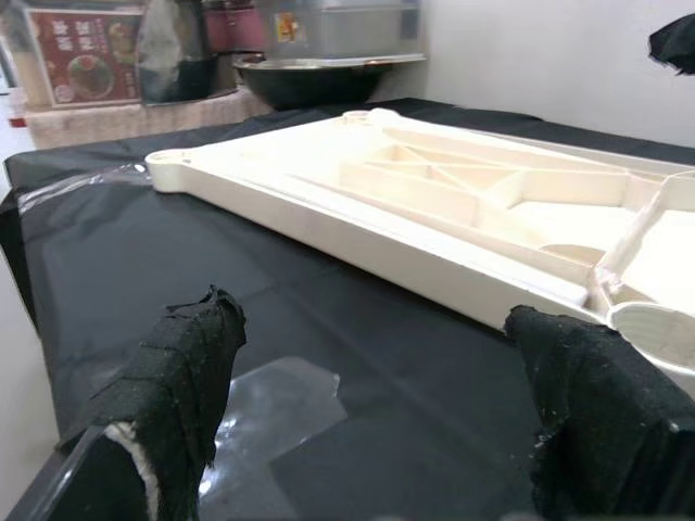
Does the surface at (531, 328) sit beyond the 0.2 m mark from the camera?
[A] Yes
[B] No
[B]
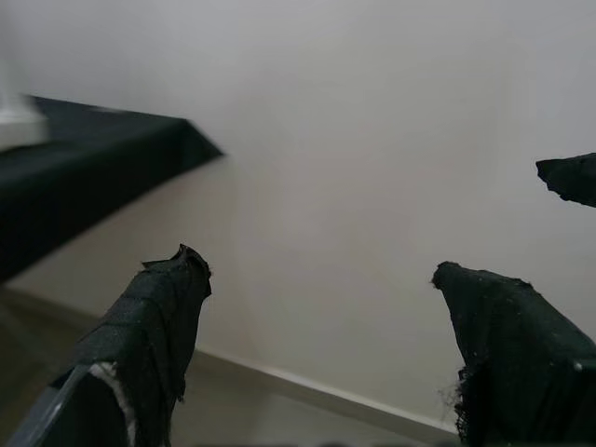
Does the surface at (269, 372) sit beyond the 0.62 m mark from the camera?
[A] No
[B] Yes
[B]
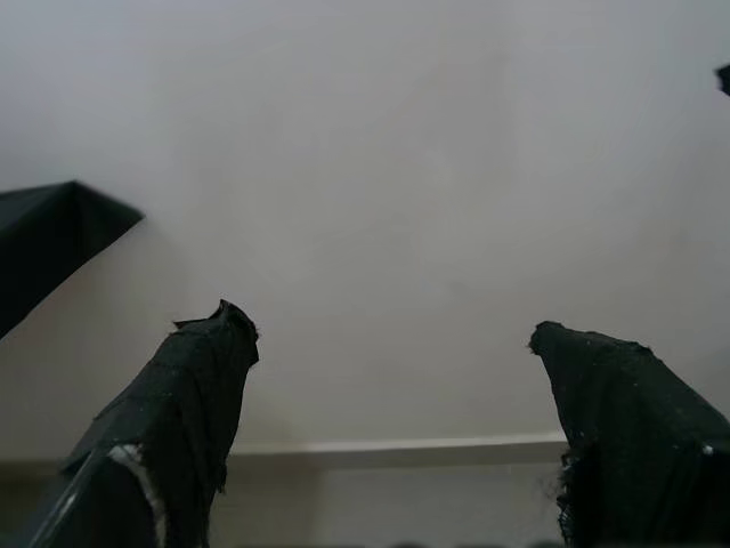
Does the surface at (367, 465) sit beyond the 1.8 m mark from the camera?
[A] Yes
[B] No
[B]
